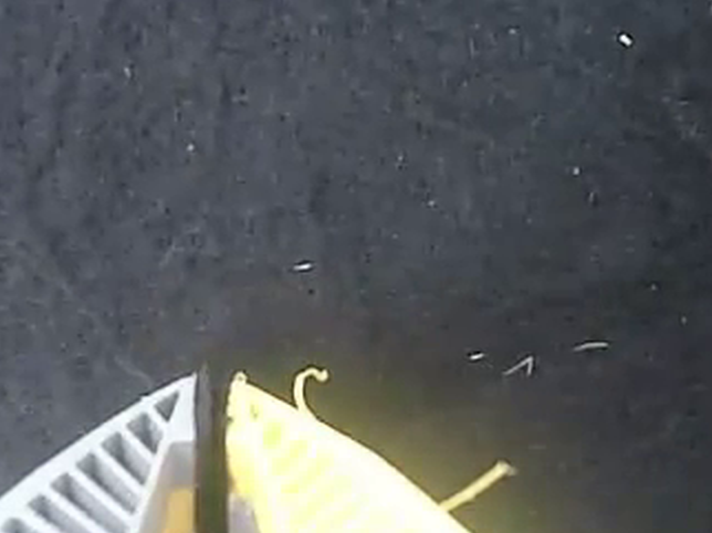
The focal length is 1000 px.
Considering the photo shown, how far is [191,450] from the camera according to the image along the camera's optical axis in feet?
0.363

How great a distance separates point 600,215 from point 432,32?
3.3 centimetres

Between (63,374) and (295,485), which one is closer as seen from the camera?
(295,485)

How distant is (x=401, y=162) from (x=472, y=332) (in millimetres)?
24

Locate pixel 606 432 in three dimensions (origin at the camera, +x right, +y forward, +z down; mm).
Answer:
(32, 131, 21)

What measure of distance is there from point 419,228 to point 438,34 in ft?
0.085

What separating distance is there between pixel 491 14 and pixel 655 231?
0.035 meters

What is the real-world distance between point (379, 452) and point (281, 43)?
0.180 feet

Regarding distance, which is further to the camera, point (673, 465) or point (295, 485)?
point (673, 465)

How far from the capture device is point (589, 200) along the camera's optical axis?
13.3 cm

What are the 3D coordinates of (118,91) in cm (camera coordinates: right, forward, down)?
(-3.1, 13.1, -2.3)

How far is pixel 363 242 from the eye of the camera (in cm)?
13.1

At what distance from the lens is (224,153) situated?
0.131 m

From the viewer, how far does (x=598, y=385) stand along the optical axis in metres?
0.131

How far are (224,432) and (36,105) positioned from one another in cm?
4.9

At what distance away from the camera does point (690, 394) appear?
13.1 cm

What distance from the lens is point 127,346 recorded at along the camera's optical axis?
0.425ft

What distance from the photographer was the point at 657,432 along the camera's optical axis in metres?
0.131

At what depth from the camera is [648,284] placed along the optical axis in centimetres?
13.2

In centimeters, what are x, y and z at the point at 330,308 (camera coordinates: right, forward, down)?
(-0.3, 13.1, 0.5)

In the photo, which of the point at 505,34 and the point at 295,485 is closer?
the point at 295,485
